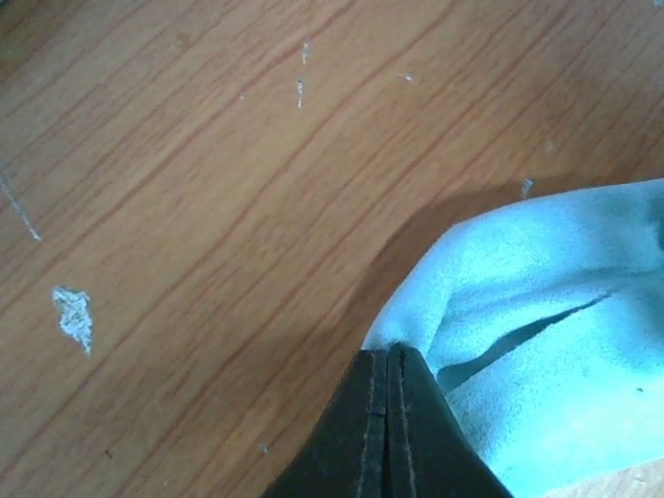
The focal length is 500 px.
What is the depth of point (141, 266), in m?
0.097
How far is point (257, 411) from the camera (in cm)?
9.6
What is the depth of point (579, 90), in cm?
11.2
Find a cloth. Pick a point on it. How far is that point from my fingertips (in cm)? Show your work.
Where the fingertips would meet: pixel (385, 387), depth ≈ 9.5 cm
Cloth: pixel (569, 340), depth ≈ 9.8 cm
Forward = object depth − fingertip depth = 9.8 − 9.5 = 0.3 cm
Right of the fingertips ≈ 3.7 cm
Down from the fingertips ≈ -0.8 cm
Straight-line distance = √(forward² + right² + down²) = √(0.3² + 3.7² + (-0.8)²) = 3.8 cm
